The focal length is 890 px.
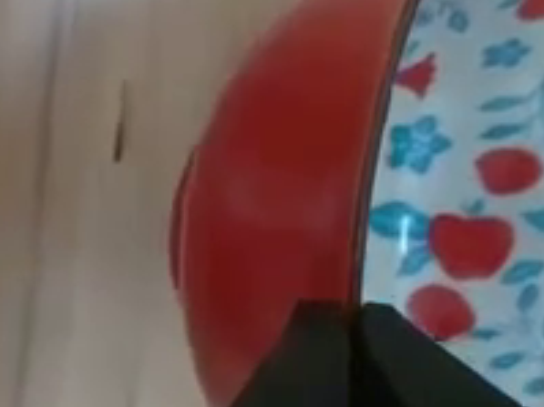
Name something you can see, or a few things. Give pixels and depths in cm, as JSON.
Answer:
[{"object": "patterned mini bowl", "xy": [438, 206], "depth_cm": 20.6}]

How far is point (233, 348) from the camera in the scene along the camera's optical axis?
0.14m

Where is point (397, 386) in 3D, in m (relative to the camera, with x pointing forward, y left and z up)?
(0.082, -0.012, -0.017)

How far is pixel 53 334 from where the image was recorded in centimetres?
20.8

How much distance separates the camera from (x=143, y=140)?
0.687ft

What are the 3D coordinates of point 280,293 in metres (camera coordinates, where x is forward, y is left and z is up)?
(0.127, -0.001, -0.013)

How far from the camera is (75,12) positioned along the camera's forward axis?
0.20 m

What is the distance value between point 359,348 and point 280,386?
0.01 meters

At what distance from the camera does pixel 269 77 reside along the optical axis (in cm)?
14.5

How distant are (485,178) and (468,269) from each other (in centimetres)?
2.1

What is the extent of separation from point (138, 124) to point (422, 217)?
69 mm

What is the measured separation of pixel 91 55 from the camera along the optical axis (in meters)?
0.20

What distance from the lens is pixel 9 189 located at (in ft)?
0.65

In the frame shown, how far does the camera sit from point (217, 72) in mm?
213

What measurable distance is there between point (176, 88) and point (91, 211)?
1.38 inches
